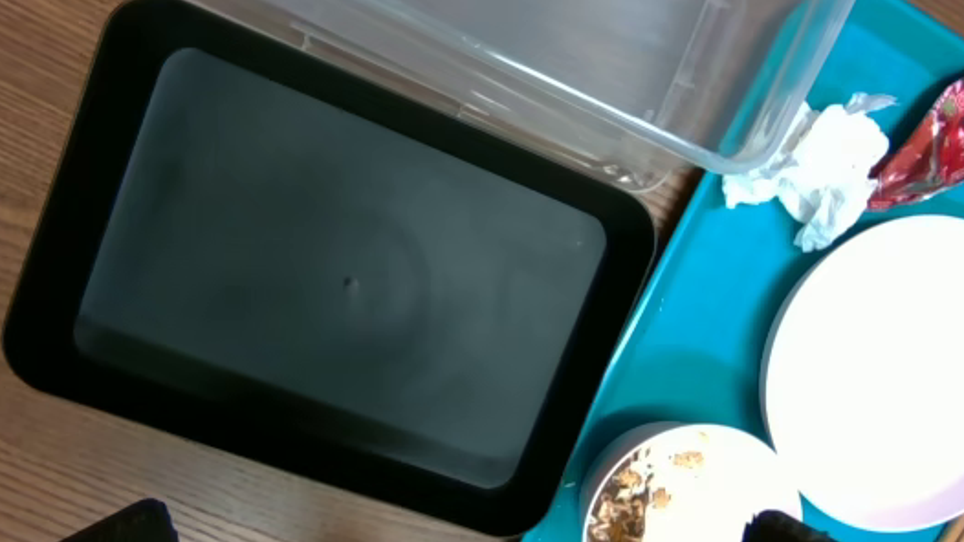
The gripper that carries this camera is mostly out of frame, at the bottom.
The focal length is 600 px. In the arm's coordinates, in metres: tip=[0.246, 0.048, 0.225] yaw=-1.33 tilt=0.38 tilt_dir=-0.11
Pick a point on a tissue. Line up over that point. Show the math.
Tissue: pixel (812, 176)
Going straight down, the gripper lands at: (403, 343)
Gap right in the image: about 0.215 m
Gap up in the image: about 0.090 m
Image right, in the arm's axes = (cos(yaw), sin(yaw)) = (cos(-1.33), sin(-1.33)) = (0.238, -0.971)
Image up, in the arm's axes = (-sin(yaw), cos(yaw)) = (0.971, 0.238)
Move = gap right * image right + gap up * image up = 0.215 * (0.238, -0.971) + 0.090 * (0.971, 0.238) = (0.139, -0.187) m
New position = tip + move = (0.246, 0.048) + (0.139, -0.187) = (0.385, -0.139) m
Length of the move = sqrt(0.139^2 + (-0.187)^2) = 0.233 m
Already lined up (within 0.02 m)? 0.233 >= 0.02, so no
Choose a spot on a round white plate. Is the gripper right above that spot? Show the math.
Round white plate: pixel (906, 367)
Going straight down, the gripper lands at: (403, 343)
Gap right in the image: about 0.302 m
Gap up in the image: about -0.016 m
Image right, in the arm's axes = (cos(yaw), sin(yaw)) = (cos(-1.33), sin(-1.33)) = (0.238, -0.971)
Image up, in the arm's axes = (-sin(yaw), cos(yaw)) = (0.971, 0.238)
Move = gap right * image right + gap up * image up = 0.302 * (0.238, -0.971) + (-0.016) * (0.971, 0.238) = (0.056, -0.297) m
New position = tip + move = (0.246, 0.048) + (0.056, -0.297) = (0.302, -0.249) m
Length of the move = sqrt(0.056^2 + (-0.297)^2) = 0.302 m
Lined up (within 0.02 m)? 0.302 >= 0.02, so no
